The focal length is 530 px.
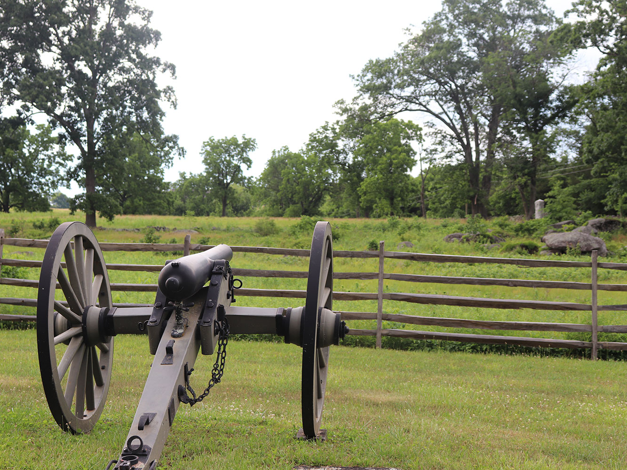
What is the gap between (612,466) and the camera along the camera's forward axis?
11.2ft

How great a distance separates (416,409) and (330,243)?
6.36ft

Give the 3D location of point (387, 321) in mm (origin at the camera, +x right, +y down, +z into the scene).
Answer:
(1385, 1625, 9892)

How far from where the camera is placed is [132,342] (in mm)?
7900

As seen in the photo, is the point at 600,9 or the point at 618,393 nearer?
the point at 618,393

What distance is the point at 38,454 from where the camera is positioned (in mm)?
3203

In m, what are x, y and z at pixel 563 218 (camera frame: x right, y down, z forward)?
(14.10, -0.92, 29.71)

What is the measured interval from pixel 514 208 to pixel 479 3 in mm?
18841

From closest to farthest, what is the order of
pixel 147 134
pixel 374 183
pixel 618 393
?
pixel 618 393 → pixel 147 134 → pixel 374 183

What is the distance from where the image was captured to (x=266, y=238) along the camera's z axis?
88.2 ft

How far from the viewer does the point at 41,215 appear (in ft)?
115

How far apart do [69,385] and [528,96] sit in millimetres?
34155

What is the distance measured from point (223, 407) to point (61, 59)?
2736 cm

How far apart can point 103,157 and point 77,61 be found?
4962 mm

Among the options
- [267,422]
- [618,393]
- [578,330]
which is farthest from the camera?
[578,330]

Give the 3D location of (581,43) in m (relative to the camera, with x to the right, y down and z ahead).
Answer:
(12.21, -8.73, 23.97)

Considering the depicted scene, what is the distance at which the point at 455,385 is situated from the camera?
233 inches

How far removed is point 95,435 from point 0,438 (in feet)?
1.92

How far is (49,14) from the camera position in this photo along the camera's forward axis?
25.6m

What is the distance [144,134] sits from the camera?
97.0ft

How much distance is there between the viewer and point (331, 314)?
3.39m

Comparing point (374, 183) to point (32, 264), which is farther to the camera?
point (374, 183)

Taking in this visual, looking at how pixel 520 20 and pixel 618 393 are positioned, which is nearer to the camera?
pixel 618 393
